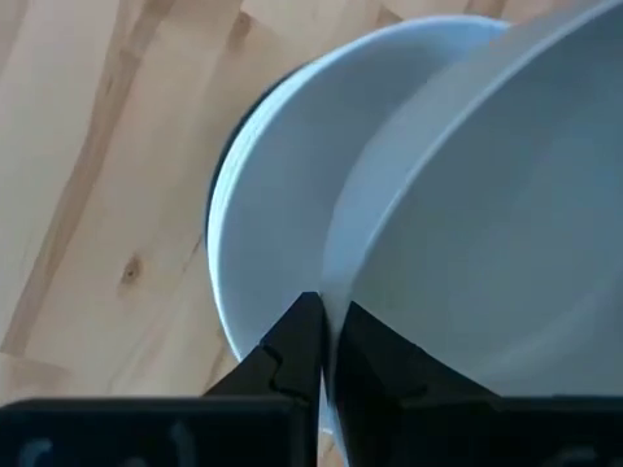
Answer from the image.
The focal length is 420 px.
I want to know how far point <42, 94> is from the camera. approximately 20.1 centimetres
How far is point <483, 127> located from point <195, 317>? approximately 20.0 centimetres
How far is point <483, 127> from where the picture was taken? approximately 10.8 centimetres
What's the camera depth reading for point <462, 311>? approximately 13.9 centimetres
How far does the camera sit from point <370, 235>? approximately 8.3 centimetres
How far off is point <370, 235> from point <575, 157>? approximately 8.1 centimetres
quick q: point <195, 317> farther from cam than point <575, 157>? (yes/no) yes
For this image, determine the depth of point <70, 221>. approximately 21.9 centimetres
